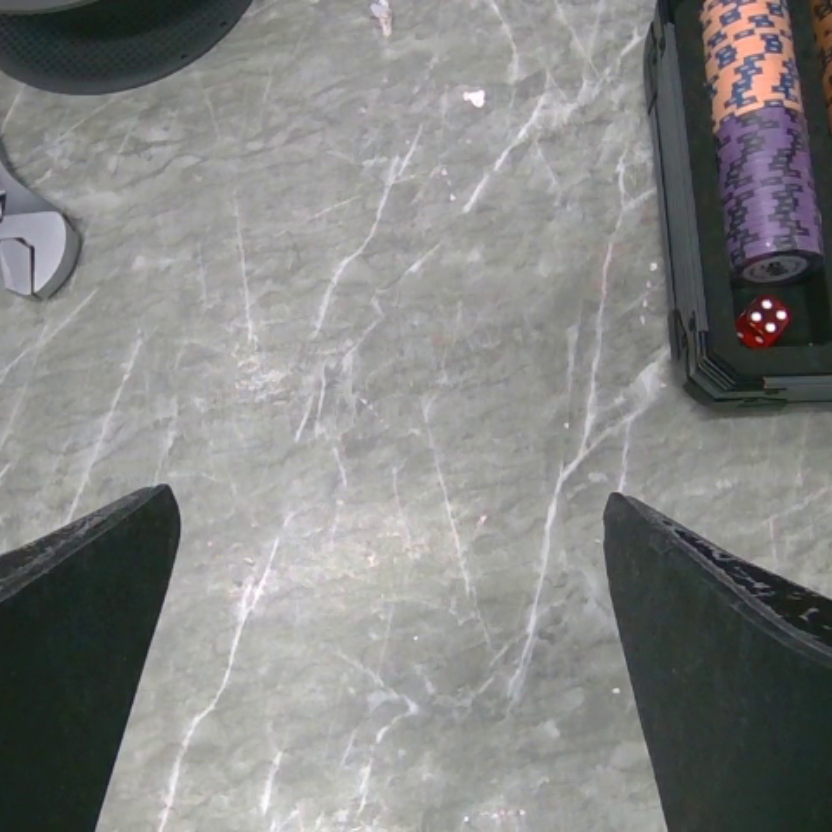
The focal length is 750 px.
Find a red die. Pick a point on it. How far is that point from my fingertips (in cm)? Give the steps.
Where the fingertips would meet: pixel (386, 508), depth ≈ 14.9 cm
Red die: pixel (763, 319), depth ≈ 32.7 cm
Ahead = object depth − fingertip depth = 32.7 − 14.9 = 17.8 cm
Right of the fingertips ≈ 15.8 cm
Down from the fingertips ≈ -6.2 cm
Total distance = √(ahead² + right² + down²) = √(17.8² + 15.8² + (-6.2)²) = 24.6 cm
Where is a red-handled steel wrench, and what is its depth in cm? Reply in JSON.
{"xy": [7, 221], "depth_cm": 40.0}
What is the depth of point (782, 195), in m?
0.315
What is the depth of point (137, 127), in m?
0.424
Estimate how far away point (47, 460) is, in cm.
38.6
